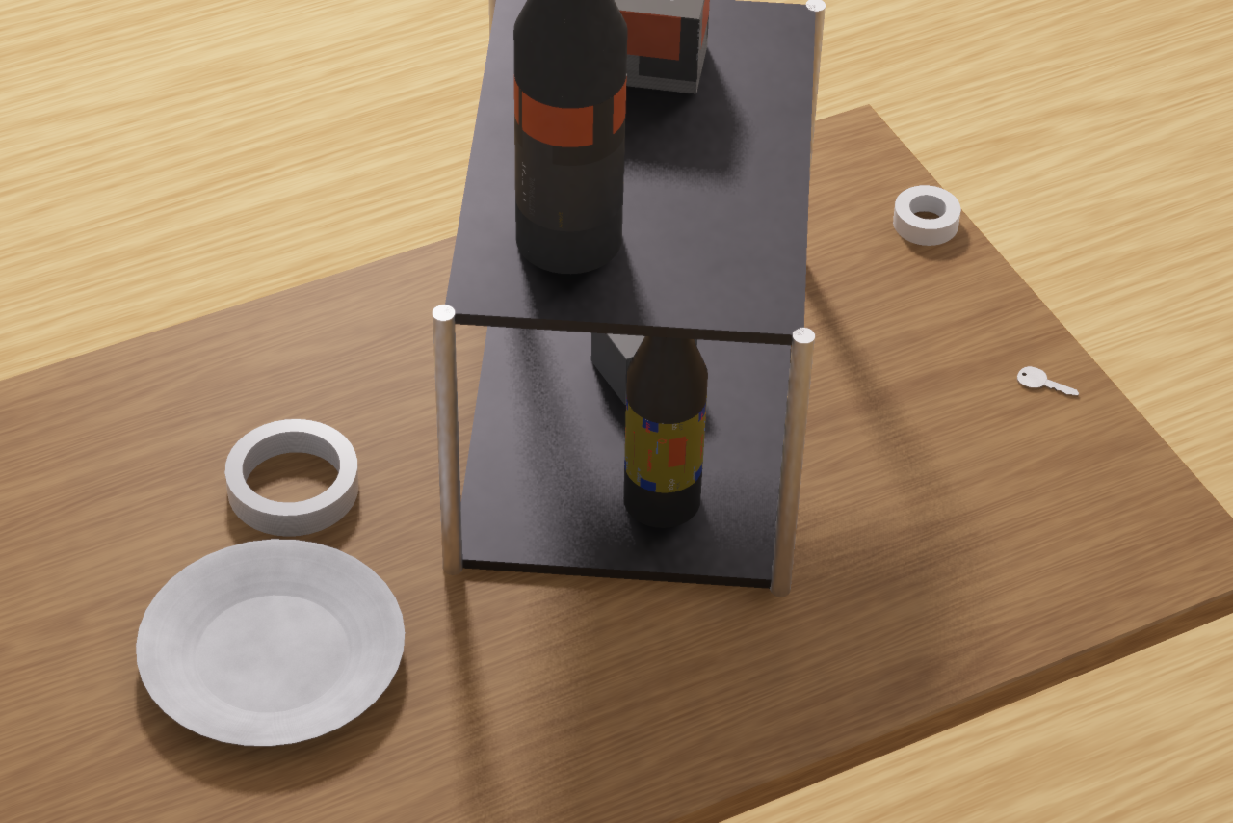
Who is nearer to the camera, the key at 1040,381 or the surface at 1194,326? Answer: the key at 1040,381
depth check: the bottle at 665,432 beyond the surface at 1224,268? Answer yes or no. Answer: no
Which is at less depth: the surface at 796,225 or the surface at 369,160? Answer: the surface at 796,225
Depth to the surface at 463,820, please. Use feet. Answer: approx. 6.4 feet
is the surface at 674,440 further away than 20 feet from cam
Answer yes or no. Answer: no
